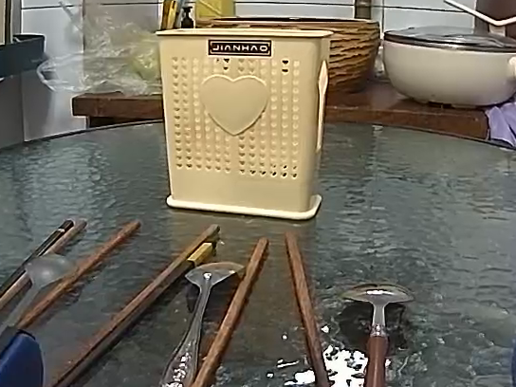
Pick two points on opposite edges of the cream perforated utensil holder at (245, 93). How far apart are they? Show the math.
Physical span ≈ 13.5 cm
Edge pixels: (165, 116), (322, 125)
Span in pixels = √((322 − 165)² + (125 − 116)²) = 157 px
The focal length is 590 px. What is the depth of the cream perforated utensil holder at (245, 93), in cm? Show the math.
Depth = focal length × physical span / span in pixels = 590 × 13.5 / 157 = 50.7 cm
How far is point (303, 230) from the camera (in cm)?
47.7
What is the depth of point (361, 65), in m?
1.133
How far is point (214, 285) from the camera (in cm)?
37.2
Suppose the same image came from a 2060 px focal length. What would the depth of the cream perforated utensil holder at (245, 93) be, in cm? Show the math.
Depth = focal length × physical span / span in pixels = 2060 × 13.5 / 157 = 177.1 cm
